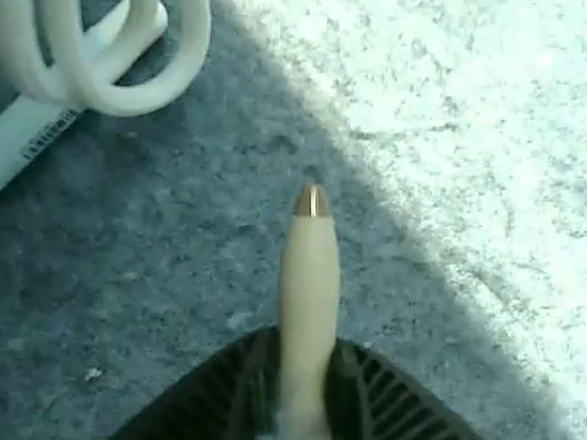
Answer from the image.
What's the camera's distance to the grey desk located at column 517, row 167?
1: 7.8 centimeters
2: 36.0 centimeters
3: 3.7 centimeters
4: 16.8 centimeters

4: 16.8 centimeters

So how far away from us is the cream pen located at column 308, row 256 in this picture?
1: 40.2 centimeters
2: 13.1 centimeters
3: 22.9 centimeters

2: 13.1 centimeters

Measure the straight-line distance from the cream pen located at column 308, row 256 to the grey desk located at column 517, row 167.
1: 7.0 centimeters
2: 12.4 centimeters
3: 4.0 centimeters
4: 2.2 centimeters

1: 7.0 centimeters

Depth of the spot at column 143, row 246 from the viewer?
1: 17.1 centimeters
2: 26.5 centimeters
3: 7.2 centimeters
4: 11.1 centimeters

1: 17.1 centimeters

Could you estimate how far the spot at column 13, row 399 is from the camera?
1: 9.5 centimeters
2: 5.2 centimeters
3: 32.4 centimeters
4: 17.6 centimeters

4: 17.6 centimeters

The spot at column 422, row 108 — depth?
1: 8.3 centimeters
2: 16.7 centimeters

2: 16.7 centimeters

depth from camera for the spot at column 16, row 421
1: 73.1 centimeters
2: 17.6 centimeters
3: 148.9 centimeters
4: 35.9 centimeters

2: 17.6 centimeters

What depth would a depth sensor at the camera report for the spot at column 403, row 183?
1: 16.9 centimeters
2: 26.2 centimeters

1: 16.9 centimeters

